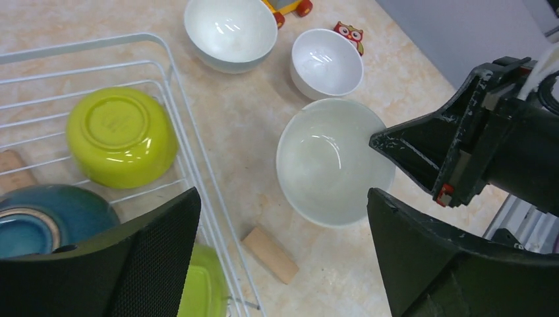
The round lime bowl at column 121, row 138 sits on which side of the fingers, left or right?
Left.
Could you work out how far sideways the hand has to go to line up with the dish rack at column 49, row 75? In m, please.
Left: 0.241 metres.
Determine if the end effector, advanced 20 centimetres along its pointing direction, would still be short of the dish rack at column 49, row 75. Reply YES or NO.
NO.
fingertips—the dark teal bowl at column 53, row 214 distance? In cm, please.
20.5 centimetres.
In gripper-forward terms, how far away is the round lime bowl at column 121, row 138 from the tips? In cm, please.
11.3 centimetres.
